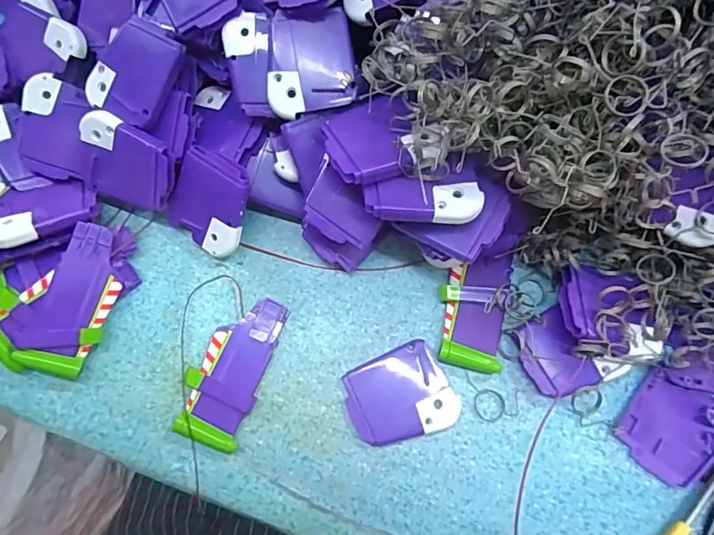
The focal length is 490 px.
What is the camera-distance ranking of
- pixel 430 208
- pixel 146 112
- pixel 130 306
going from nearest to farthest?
1. pixel 430 208
2. pixel 146 112
3. pixel 130 306

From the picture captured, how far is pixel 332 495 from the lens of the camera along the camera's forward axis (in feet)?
0.97

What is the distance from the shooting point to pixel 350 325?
0.32m

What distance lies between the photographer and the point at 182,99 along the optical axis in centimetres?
29.6

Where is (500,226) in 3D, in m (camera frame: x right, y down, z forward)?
(0.078, -0.023, 0.270)

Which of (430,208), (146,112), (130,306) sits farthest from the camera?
(130,306)

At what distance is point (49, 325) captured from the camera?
0.969 feet

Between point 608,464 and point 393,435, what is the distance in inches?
4.93

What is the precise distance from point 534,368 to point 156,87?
28.4 centimetres

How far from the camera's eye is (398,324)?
320 mm

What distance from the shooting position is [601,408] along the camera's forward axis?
307 mm

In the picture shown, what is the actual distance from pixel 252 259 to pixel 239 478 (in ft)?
0.43

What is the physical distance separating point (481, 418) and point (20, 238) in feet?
0.97

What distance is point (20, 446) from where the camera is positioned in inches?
24.03

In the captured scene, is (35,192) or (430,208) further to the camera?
(35,192)

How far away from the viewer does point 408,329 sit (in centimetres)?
31.9

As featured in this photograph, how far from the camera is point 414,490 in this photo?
0.973 feet

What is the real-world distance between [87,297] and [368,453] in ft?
0.64

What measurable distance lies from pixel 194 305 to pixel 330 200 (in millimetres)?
114

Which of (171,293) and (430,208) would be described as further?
(171,293)

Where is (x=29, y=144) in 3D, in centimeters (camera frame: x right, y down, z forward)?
(-21.3, -8.0, 31.0)

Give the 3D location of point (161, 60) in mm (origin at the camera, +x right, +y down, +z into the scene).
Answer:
(-117, -124, 284)

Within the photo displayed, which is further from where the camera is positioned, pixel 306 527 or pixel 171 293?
pixel 171 293
